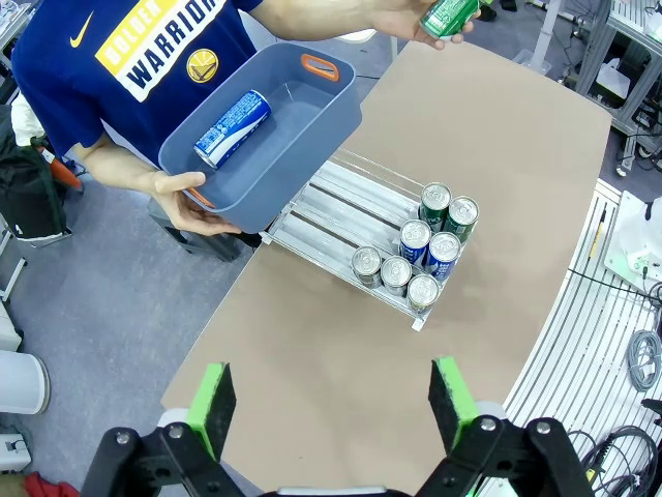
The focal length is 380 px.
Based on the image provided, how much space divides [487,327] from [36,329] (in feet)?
8.189

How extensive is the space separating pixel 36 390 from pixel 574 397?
2.476m

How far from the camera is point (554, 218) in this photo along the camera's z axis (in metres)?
0.702

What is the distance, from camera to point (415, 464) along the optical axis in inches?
24.10

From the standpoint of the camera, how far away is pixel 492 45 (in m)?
1.957

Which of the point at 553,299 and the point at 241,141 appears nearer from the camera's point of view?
the point at 241,141

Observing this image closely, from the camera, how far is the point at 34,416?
5.339 ft

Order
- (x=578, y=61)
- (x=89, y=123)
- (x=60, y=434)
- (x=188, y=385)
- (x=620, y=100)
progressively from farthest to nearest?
(x=578, y=61) → (x=60, y=434) → (x=620, y=100) → (x=188, y=385) → (x=89, y=123)

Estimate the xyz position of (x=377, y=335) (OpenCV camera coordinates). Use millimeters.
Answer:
(84, 161, 699)

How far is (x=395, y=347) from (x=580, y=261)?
20.80 inches

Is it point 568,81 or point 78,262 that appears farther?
point 78,262

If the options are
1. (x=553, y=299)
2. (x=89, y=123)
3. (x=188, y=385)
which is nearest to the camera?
(x=89, y=123)

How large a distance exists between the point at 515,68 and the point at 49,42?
1036 millimetres

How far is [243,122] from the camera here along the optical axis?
55.4 centimetres

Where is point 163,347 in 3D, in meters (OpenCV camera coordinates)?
(-0.831, 0.470, 1.667)

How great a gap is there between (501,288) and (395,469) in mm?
406

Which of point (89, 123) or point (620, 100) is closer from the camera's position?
point (89, 123)

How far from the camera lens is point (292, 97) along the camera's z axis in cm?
61.5

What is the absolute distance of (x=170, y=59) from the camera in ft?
1.744

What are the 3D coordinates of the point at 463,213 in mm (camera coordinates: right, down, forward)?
(218, -63, 593)

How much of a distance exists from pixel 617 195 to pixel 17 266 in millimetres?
3224

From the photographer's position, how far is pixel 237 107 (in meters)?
0.552

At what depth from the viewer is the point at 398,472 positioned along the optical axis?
61.3cm
